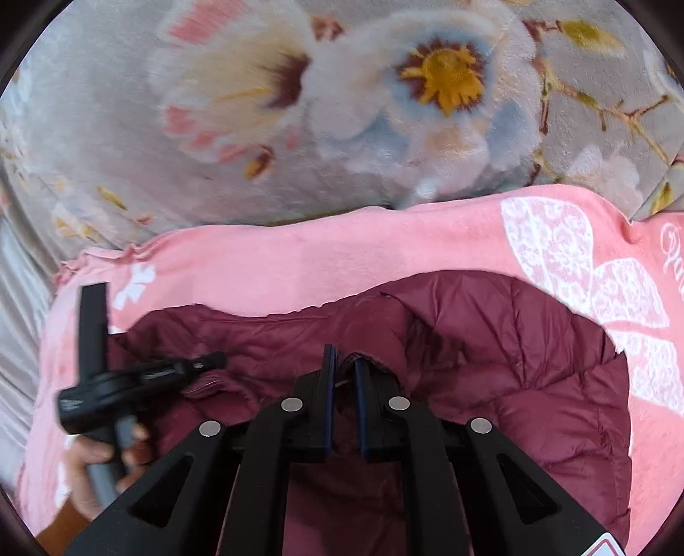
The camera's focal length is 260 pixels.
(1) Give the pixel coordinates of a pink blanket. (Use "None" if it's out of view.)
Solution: column 342, row 265
